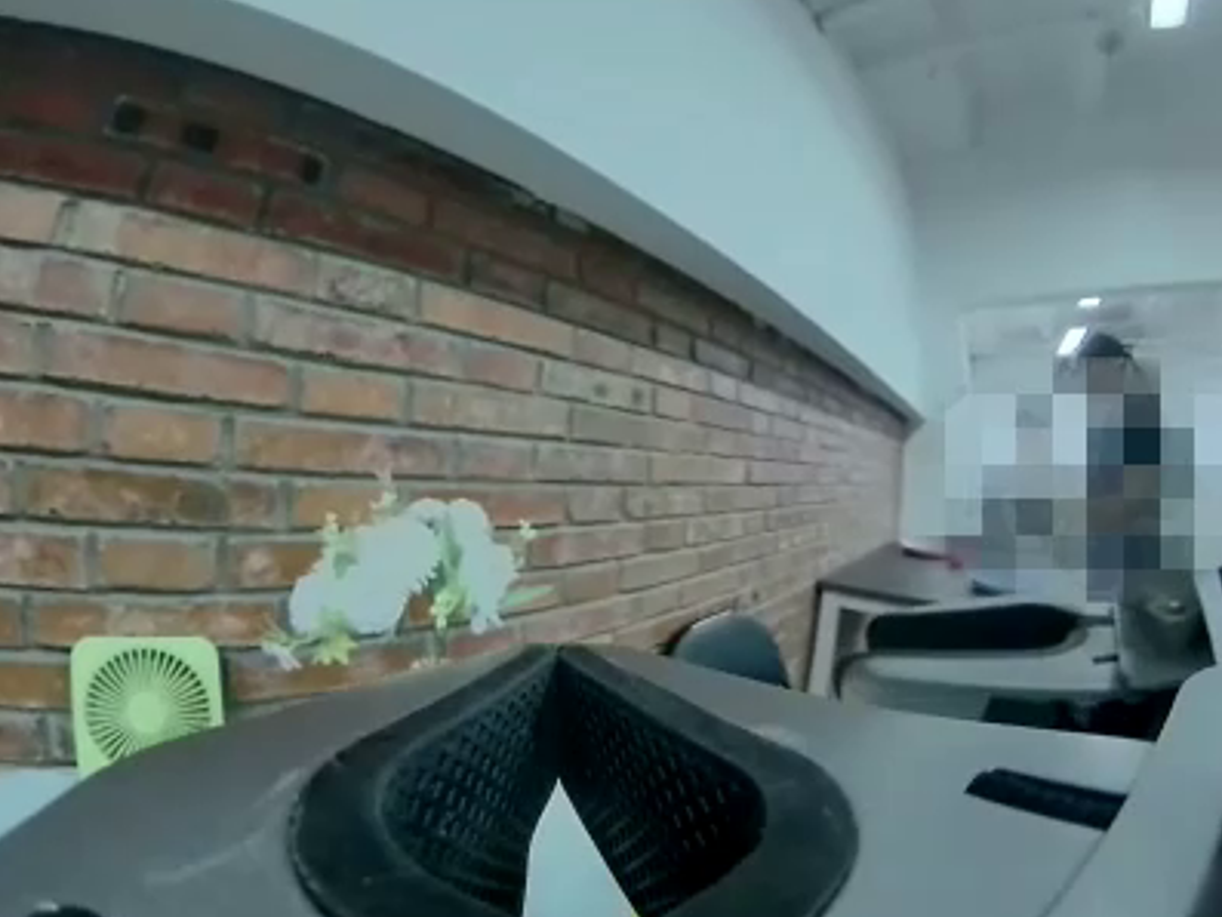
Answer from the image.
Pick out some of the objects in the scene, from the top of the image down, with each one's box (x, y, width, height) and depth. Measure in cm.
white flower bouquet: [262, 474, 274, 194], 35.2 cm
black chair: [665, 612, 126, 77], 86.2 cm

